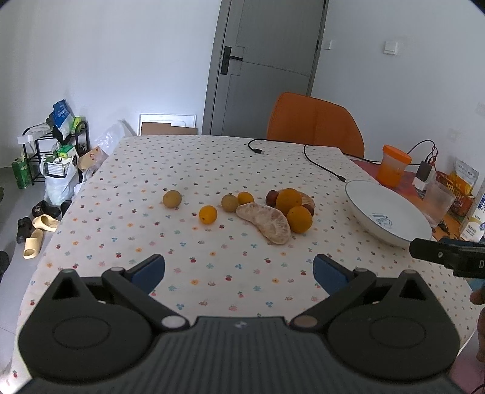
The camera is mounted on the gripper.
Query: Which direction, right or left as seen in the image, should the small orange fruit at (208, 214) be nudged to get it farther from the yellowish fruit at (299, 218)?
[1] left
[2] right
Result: 1
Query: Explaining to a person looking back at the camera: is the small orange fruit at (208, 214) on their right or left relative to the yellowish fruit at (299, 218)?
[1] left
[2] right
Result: 2
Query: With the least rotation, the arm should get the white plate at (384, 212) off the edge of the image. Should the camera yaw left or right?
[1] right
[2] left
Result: 2
